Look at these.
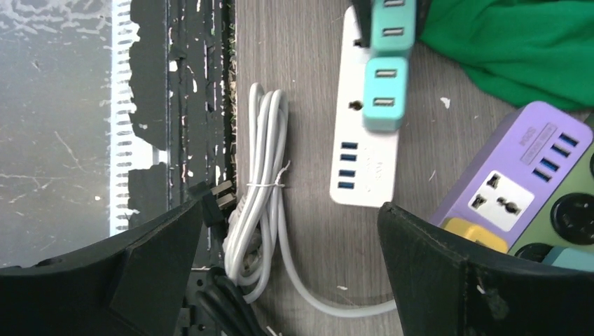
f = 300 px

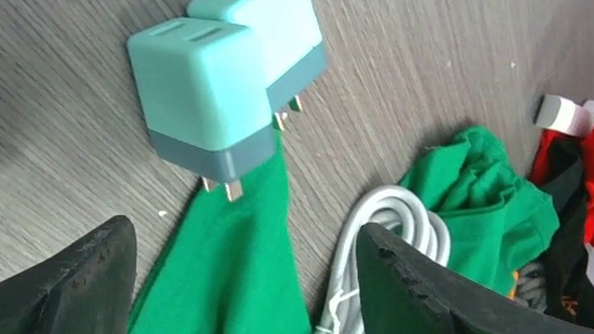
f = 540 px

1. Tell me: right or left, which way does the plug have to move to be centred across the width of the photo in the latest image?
right
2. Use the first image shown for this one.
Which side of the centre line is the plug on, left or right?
right
